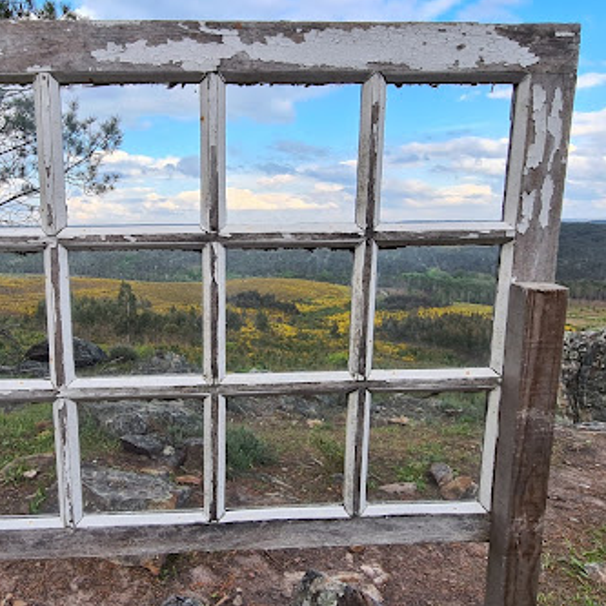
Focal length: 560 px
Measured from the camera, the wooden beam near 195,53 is 104.5cm away.
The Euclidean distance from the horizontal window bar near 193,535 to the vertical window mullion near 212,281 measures 54.5cm.
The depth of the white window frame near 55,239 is 110.1cm.
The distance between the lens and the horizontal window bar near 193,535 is 119.6cm.
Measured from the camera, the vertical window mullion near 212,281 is 113.8cm away.
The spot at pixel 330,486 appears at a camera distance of 128.1cm.
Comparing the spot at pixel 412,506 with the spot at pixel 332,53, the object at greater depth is the spot at pixel 412,506.
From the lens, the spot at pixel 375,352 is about 119.6cm away.
